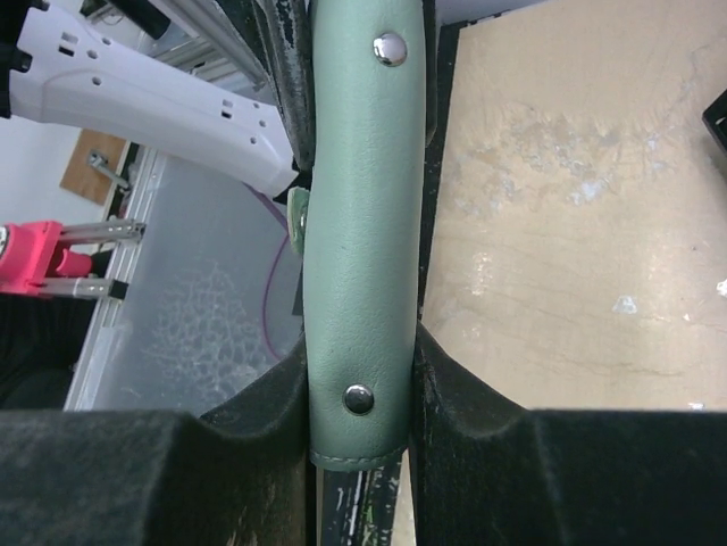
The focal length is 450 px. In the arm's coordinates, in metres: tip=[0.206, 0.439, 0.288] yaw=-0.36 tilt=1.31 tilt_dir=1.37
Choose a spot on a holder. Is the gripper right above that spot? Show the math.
Holder: pixel (364, 226)
Going straight down, the gripper lands at: (537, 400)
Offset right in the image: about 0.029 m (measured parallel to the ground, though from here the point appears left of the landing spot)
Offset up in the image: about 0.006 m
Image right, in the arm's axes = (cos(yaw), sin(yaw)) = (cos(-0.36), sin(-0.36)) = (0.936, -0.352)
Image up, in the arm's axes = (-sin(yaw), cos(yaw)) = (0.352, 0.936)
Move = offset right * image right + offset up * image up = 0.029 * (0.936, -0.352) + 0.006 * (0.352, 0.936) = (0.029, -0.005) m
Target = tip + move = (0.206, 0.439) + (0.029, -0.005) = (0.235, 0.434) m
Length of the move = sqrt(0.029^2 + (-0.005)^2) = 0.029 m
Lined up (within 0.02 m)? 0.029 >= 0.02, so no
